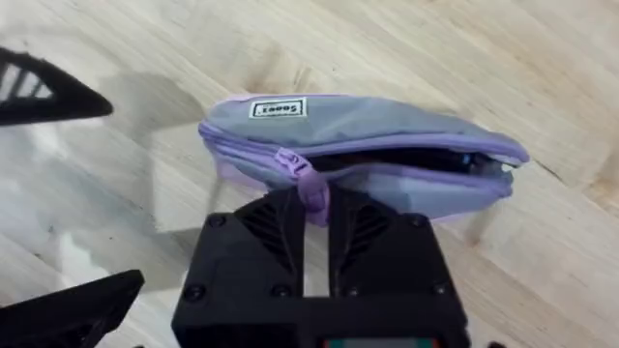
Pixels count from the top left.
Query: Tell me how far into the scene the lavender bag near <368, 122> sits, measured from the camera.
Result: approximately 21.5 cm
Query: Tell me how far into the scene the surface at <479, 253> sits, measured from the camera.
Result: approximately 30.4 cm
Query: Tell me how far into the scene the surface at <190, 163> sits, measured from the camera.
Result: approximately 30.4 cm
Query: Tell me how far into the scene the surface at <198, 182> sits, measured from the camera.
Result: approximately 30.5 cm
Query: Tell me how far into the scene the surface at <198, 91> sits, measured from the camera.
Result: approximately 29.8 cm
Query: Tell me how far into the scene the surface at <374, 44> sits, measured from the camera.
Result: approximately 29.2 cm
